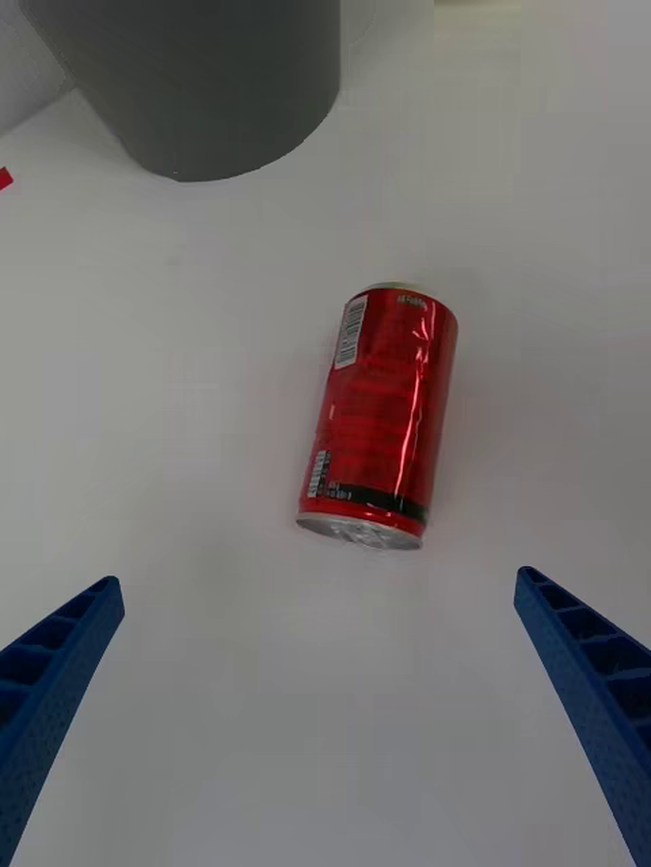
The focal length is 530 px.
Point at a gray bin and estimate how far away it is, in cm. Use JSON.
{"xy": [202, 81], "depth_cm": 26.8}
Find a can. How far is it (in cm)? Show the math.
Pixel: (379, 413)
Edge pixels: (356, 541), (412, 290)
Size in the image = sqrt((412 - 356)^2 + (541 - 290)^2) = 257 px
Actual size ≈ 10.8 cm
Depth = focal length * actual size / size in the image = 530 * 10.8 / 257 = 22.3 cm
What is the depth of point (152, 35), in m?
0.24
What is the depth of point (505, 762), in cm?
20.1
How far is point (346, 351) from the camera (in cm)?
22.0
